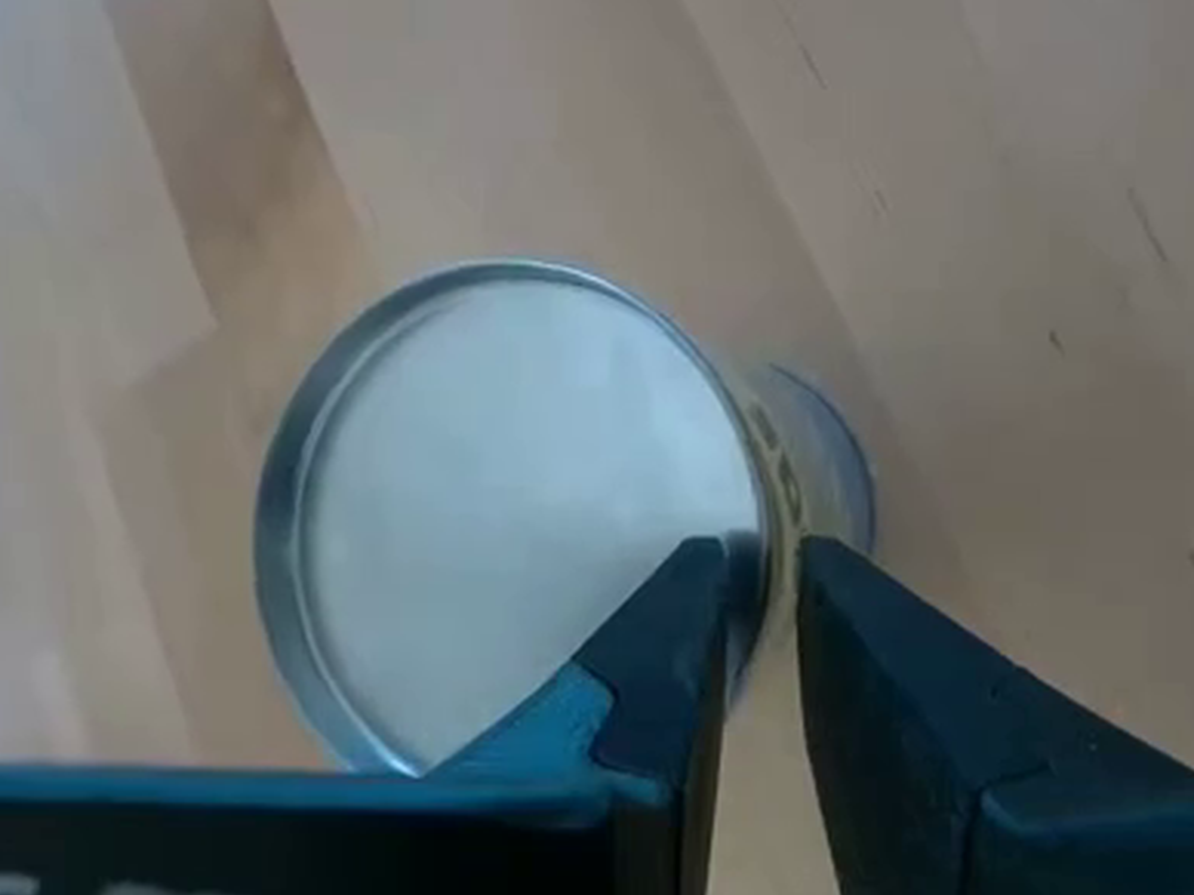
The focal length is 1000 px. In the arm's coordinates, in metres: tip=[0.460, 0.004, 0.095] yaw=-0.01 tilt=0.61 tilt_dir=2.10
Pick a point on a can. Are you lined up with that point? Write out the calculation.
Can: pixel (521, 438)
Spot straight below the gripper: (881, 577)
Gap right in the picture ≈ -0.028 m
Gap up in the picture ≈ 0.017 m
Picture right, in the arm's axes = (cos(yaw), sin(yaw)) = (cos(-0.01), sin(-0.01)) = (1.000, -0.010)
Picture up, in the arm's axes = (-sin(yaw), cos(yaw)) = (0.010, 1.000)
Move = gap right × picture right + gap up × picture up = -0.028 × (1.000, -0.010) + 0.017 × (0.010, 1.000) = (-0.028, 0.017) m
Target = tip + move = (0.460, 0.004) + (-0.028, 0.017) = (0.432, 0.021) m
Distance to move = √((-0.028)² + 0.017²) = 0.033 m
Lined up (within 0.02 m)? 0.033 ≥ 0.02, so no
